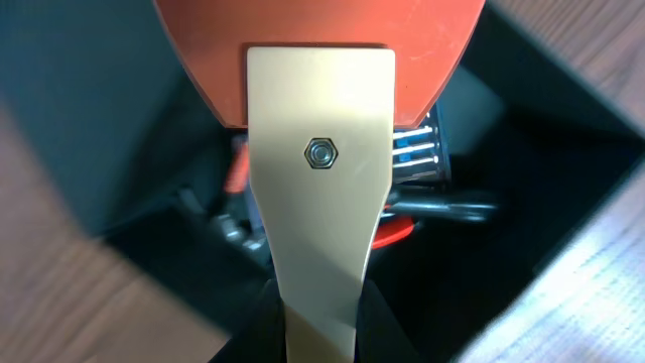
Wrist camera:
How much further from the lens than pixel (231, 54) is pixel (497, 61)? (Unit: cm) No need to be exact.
11 cm
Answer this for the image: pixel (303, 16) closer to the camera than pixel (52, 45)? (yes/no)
Yes
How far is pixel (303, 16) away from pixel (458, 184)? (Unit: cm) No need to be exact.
19 cm
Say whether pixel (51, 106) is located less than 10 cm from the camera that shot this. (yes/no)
No
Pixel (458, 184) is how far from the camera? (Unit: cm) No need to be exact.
22 cm
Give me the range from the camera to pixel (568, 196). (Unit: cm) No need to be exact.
17 cm
